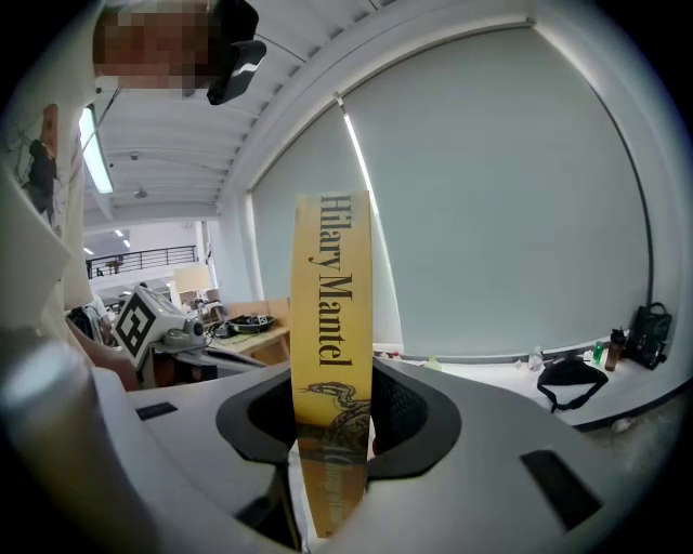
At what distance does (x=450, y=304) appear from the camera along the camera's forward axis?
76.4 cm

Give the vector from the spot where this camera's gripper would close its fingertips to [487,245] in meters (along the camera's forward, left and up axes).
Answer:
(0.504, -0.656, 0.197)

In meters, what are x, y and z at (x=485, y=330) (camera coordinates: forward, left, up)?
(0.672, -0.716, -0.280)

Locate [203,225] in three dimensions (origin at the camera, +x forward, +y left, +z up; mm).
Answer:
(3188, 3550, 1254)

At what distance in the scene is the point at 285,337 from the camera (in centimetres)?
127.2

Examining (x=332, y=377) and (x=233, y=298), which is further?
(x=233, y=298)

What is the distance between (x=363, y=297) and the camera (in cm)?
7.4

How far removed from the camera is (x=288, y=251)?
145.6 cm

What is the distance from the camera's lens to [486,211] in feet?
1.901

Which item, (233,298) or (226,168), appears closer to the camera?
(226,168)

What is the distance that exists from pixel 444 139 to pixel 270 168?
4.997 feet

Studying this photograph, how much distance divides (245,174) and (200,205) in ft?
4.159

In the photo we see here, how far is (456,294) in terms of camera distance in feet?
2.428

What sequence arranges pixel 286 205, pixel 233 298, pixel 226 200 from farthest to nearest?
pixel 233 298
pixel 226 200
pixel 286 205

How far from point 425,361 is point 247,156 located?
2.486m

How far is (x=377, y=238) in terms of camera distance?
38.28 inches

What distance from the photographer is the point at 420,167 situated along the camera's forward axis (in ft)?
2.297

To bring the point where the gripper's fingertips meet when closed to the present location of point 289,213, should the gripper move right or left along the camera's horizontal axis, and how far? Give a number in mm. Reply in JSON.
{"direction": "left", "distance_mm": 490}

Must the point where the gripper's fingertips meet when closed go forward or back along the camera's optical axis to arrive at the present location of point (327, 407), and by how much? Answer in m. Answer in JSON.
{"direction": "back", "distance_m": 0.039}

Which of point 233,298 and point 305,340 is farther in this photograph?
point 233,298

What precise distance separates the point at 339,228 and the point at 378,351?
112.4cm

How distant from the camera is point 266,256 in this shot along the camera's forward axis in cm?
170.0

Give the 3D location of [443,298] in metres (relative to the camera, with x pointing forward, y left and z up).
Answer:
(0.783, -0.507, -0.115)

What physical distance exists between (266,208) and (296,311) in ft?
5.927

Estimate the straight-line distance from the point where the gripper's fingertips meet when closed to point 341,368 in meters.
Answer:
0.038

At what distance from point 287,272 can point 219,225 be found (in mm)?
1740

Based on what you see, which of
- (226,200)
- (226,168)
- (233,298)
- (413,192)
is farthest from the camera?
(233,298)
